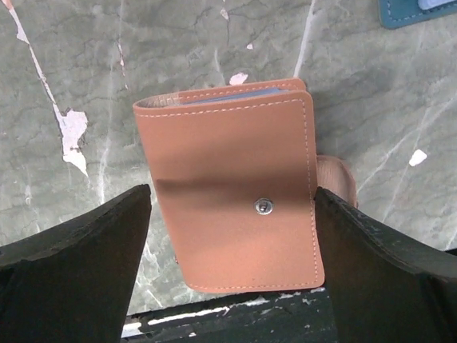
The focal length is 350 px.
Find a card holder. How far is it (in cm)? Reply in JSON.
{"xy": [228, 147], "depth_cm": 14.0}
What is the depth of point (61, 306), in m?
0.078
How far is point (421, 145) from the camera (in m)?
0.182
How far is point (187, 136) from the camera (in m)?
0.139
